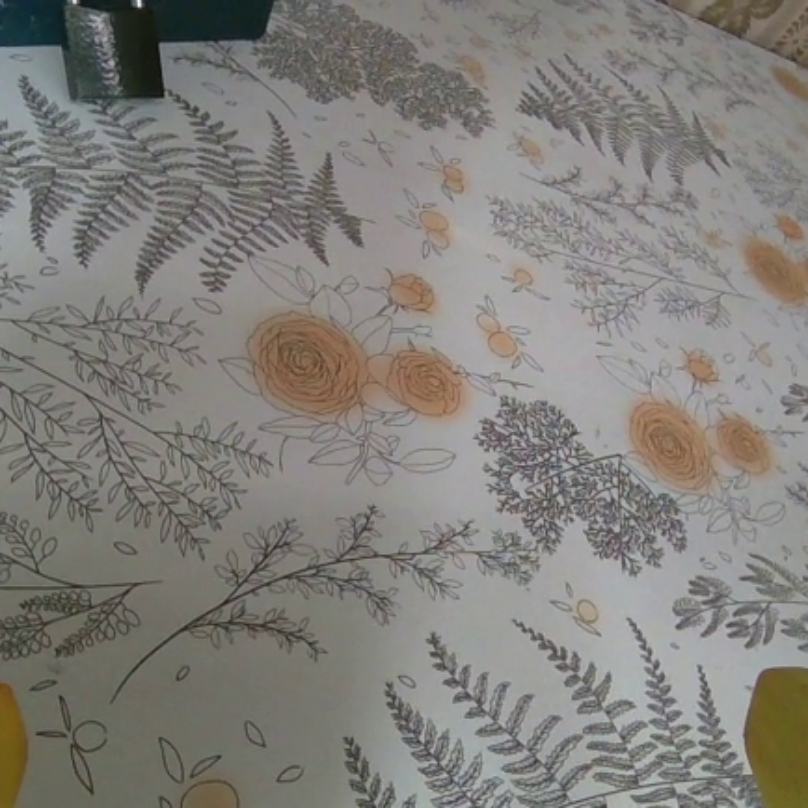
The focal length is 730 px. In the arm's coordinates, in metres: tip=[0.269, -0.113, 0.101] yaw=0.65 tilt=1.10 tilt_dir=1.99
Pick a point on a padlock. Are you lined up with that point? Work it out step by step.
Padlock: pixel (114, 41)
Spot straight below the gripper: (228, 806)
Gap right in the image: about -0.068 m
Gap up in the image: about 0.223 m
Image right, in the arm's axes = (cos(yaw), sin(yaw)) = (cos(0.65), sin(0.65)) = (0.796, 0.605)
Image up, in the arm's axes = (-sin(yaw), cos(yaw)) = (-0.605, 0.796)
Move = gap right * image right + gap up * image up = -0.068 * (0.796, 0.605) + 0.223 * (-0.605, 0.796) = (-0.189, 0.136) m
Target = tip + move = (0.269, -0.113) + (-0.189, 0.136) = (0.080, 0.023) m
Length of the move = sqrt((-0.189)^2 + 0.136^2) = 0.233 m
Lined up (within 0.02 m)? 0.233 >= 0.02, so no
